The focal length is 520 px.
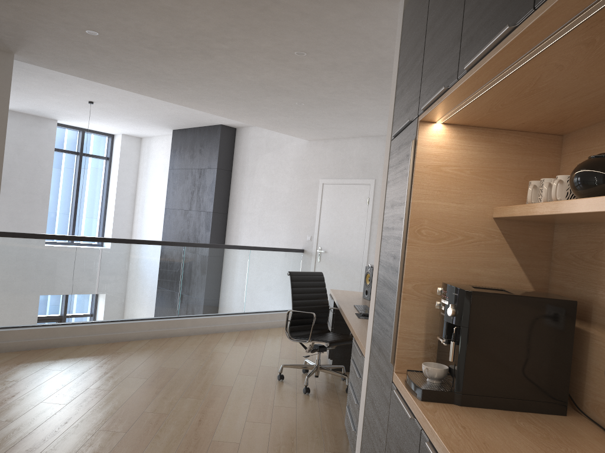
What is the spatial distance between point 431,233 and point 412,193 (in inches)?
7.0

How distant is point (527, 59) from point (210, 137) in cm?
797

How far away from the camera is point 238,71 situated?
14.9ft

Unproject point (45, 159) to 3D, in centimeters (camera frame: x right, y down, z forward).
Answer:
(-484, -126, 987)

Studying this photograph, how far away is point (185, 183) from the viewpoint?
935 centimetres

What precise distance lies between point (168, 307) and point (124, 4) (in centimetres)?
367

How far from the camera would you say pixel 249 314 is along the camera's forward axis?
22.7ft

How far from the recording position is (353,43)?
11.9ft

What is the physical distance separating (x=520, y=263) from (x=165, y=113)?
7127 mm

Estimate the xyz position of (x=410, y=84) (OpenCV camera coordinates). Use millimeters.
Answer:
(490, -645, 2380)

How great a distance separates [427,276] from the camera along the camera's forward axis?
2120 mm

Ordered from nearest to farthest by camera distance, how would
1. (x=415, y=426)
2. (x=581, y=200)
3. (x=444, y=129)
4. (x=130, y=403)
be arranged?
(x=581, y=200), (x=415, y=426), (x=444, y=129), (x=130, y=403)

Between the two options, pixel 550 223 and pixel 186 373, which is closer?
pixel 550 223

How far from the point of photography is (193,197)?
9135 millimetres

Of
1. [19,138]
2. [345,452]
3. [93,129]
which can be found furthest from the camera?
[93,129]

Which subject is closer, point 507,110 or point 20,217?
point 507,110

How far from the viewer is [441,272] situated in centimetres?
212

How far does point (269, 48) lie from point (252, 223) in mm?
4816

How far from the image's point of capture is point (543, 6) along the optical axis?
1061 mm

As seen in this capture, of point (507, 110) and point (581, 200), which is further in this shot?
point (507, 110)

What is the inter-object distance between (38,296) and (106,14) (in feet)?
9.47

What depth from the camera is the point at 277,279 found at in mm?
7317

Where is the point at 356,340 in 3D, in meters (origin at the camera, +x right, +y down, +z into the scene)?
(0.34, 0.73, 3.33)
